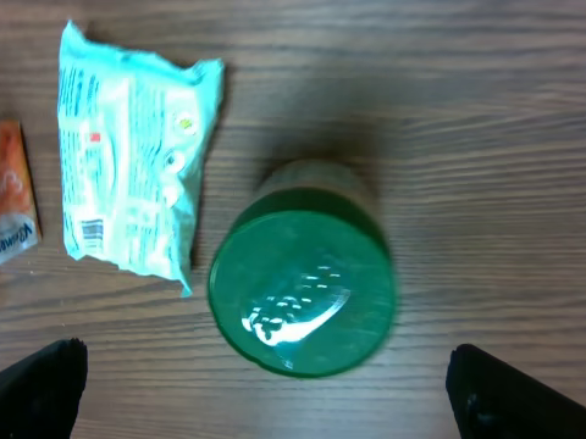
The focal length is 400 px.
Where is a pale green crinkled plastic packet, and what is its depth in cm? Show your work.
Pixel: (138, 104)
Edges: (60, 148), (201, 170)
Span in the image = √((201 − 60)² + (170 − 148)²) = 143 px
Actual span ≈ 6.8 cm
Distance = focal length × actual span ÷ span in the image = 400 × 6.8 ÷ 143 = 19.0 cm
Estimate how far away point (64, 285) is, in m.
0.255
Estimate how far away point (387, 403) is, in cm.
24.3
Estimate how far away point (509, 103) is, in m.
0.178
